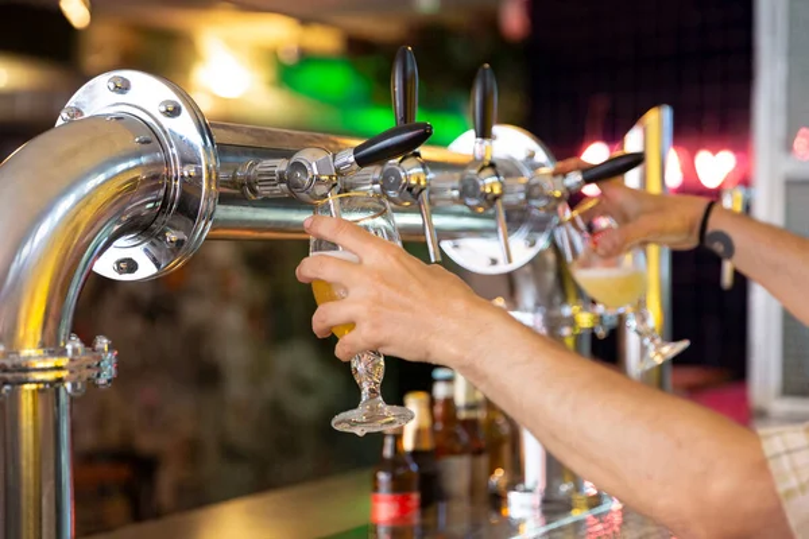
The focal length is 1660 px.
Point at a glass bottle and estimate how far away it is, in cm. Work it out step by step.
Location: (451, 441)
Opposite edges: (440, 368), (459, 501)
Apparent size = √((459 − 440)² + (501 − 368)²) = 134 px
Actual size ≈ 14.6 cm
Depth = focal length × actual size ÷ apparent size = 1660 × 14.6 ÷ 134 = 180.9 cm
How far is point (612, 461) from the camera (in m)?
1.218
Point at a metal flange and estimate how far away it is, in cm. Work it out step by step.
Location: (181, 170)
Opposite edges: (140, 73), (173, 267)
Apparent size = √((173 − 140)² + (267 − 73)²) = 197 px
Actual size ≈ 15.1 cm
Depth = focal length × actual size ÷ apparent size = 1660 × 15.1 ÷ 197 = 127.2 cm
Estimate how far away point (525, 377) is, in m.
1.233
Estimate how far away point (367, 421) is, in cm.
126.3
